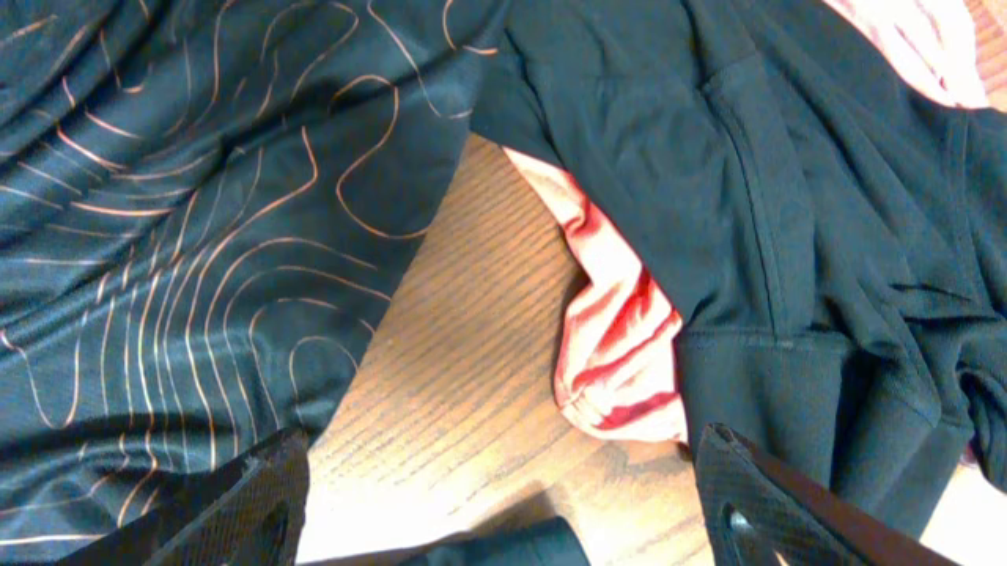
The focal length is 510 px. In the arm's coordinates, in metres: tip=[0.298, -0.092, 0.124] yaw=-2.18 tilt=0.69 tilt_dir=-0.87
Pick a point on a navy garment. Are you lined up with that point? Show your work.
Navy garment: at (798, 189)
Going straight down, the gripper lands at: (437, 429)
Offset right in the picture ≈ 0.154 m
Offset up in the picture ≈ 0.106 m
Picture right, in the arm's axes = (cos(yaw), sin(yaw)) = (cos(-2.18), sin(-2.18)) = (-0.572, -0.820)
Picture up, in the arm's axes = (-sin(yaw), cos(yaw)) = (0.820, -0.572)
Move = offset right × picture right + offset up × picture up = 0.154 × (-0.572, -0.820) + 0.106 × (0.820, -0.572) = (-0.001, -0.187) m
Target = tip + move = (0.298, -0.092) + (-0.001, -0.187) = (0.297, -0.279) m
Length of the move = √((-0.001)² + (-0.187)²) = 0.187 m
Lined up (within 0.02 m)? 0.187 ≥ 0.02, so no
